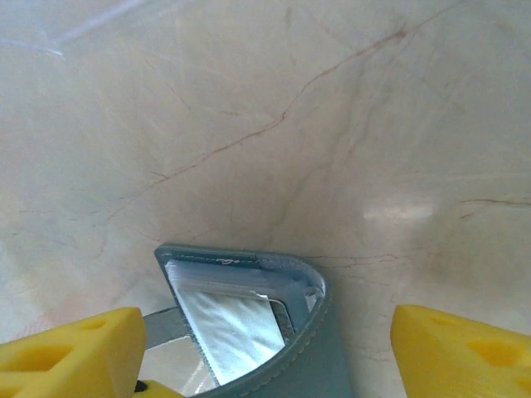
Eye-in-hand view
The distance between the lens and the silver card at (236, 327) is 0.140 m.
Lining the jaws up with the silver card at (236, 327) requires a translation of 0.012 m to the left and 0.039 m down.
